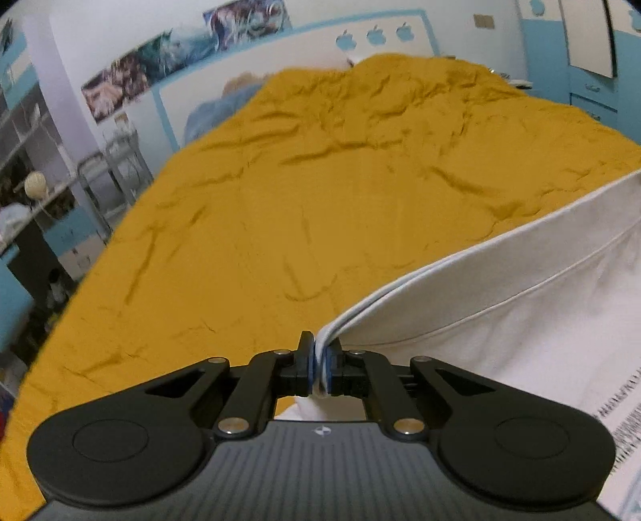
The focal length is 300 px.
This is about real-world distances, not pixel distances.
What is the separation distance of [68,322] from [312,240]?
0.459m

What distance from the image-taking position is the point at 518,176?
1.227 feet

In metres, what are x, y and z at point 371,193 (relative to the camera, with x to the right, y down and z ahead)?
(0.077, -0.115, 0.450)

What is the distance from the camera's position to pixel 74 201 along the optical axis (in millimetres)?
1193

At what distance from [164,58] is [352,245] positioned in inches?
66.46

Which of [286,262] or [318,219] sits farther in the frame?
[318,219]

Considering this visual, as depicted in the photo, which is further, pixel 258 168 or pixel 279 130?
pixel 279 130

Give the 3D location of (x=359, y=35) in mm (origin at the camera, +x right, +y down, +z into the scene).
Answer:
(199, -1244, 1232)

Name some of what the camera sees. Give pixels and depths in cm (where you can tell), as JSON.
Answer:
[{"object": "bed", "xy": [321, 192], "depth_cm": 50.2}, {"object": "white garment", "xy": [521, 313]}]

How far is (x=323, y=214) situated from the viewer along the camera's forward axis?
0.439 metres

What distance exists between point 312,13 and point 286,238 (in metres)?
1.507

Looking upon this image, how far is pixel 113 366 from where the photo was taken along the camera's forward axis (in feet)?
0.951

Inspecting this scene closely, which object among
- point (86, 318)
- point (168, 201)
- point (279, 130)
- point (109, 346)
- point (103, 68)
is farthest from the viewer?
point (103, 68)

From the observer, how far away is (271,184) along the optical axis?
23.40 inches

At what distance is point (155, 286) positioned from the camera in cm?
40.8

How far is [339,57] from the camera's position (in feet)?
4.258

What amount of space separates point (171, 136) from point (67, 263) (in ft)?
3.384

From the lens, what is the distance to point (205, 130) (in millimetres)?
992
